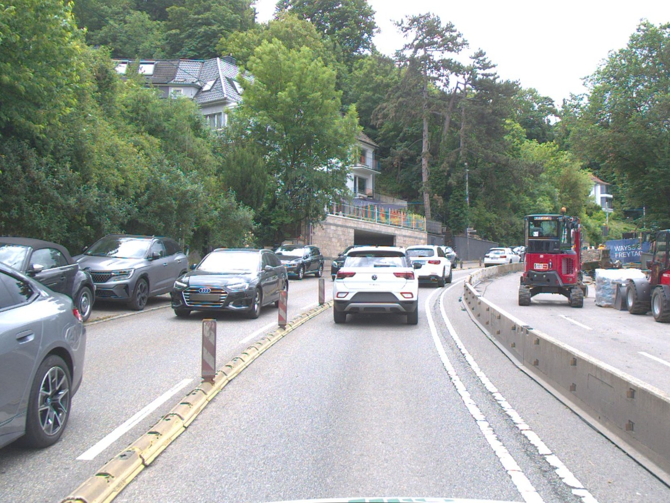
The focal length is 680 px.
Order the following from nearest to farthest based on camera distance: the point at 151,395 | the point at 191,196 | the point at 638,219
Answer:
1. the point at 151,395
2. the point at 191,196
3. the point at 638,219

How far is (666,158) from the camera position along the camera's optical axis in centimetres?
3594

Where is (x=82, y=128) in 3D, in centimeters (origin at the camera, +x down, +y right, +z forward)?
(-319, -687, 1876)

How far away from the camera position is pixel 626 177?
150 feet

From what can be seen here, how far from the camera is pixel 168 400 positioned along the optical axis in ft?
22.7

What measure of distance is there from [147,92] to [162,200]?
724 cm

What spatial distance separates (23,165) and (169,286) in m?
4.34

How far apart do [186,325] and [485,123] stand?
55427 mm

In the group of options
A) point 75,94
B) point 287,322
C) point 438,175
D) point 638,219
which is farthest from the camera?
point 438,175

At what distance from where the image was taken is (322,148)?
39.0 metres

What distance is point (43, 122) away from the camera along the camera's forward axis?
15449 mm

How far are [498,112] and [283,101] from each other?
33177 millimetres

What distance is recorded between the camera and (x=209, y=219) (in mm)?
25808

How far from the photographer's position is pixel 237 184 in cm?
3155

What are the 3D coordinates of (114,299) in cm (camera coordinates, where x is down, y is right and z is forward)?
(99, -476, 1485)

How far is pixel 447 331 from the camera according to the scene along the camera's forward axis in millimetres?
12873

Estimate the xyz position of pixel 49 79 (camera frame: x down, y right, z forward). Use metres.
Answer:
(-3.89, -6.75, 16.31)

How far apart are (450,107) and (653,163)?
3029 centimetres

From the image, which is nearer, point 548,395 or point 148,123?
point 548,395

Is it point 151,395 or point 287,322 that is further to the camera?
point 287,322

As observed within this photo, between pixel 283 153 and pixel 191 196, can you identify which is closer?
pixel 191 196

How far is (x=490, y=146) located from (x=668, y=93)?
22.7 m

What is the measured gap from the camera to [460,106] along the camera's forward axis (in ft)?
196
